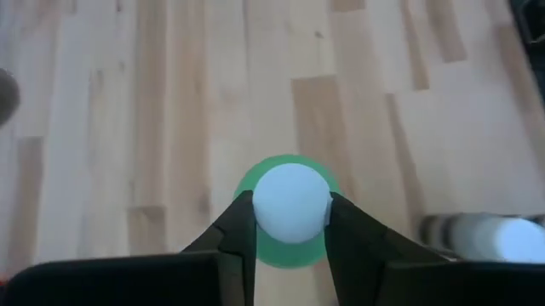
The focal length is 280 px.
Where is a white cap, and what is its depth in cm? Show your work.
Location: (292, 196)
Opposite edges: (282, 242), (299, 164)
Size in pixels = √((299 - 282)² + (242 - 164)²) = 80 px
Physical size ≈ 2.7 cm
Depth = focal length · physical size / size in pixels = 280 · 2.7 / 80 = 9.4 cm
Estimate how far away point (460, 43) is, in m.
0.280
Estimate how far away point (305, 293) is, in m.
0.235
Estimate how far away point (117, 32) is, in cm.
31.3
